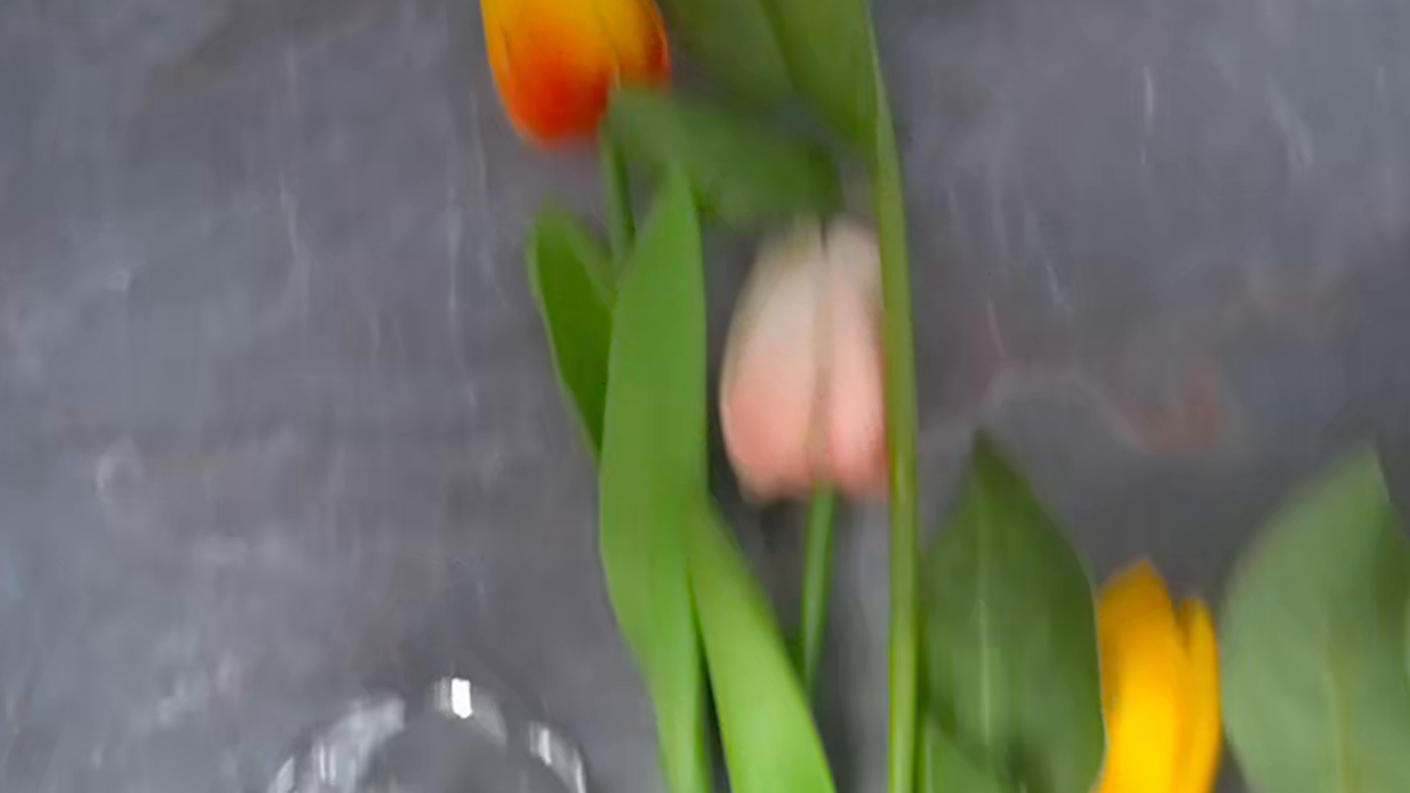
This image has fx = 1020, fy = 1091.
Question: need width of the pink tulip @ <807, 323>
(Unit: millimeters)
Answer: 26 mm.

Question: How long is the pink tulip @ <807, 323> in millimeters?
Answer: 42 mm.

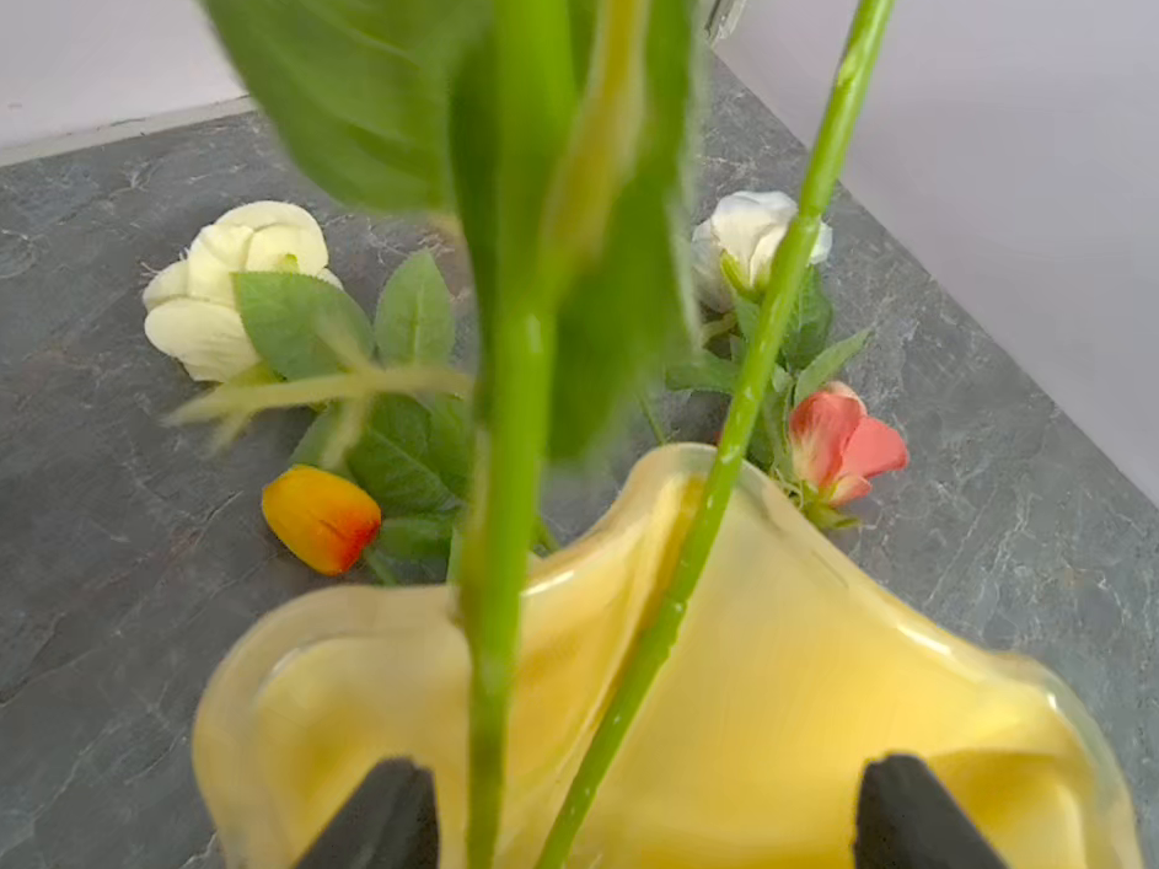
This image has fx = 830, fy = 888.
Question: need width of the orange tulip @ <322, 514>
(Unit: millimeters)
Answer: 42 mm.

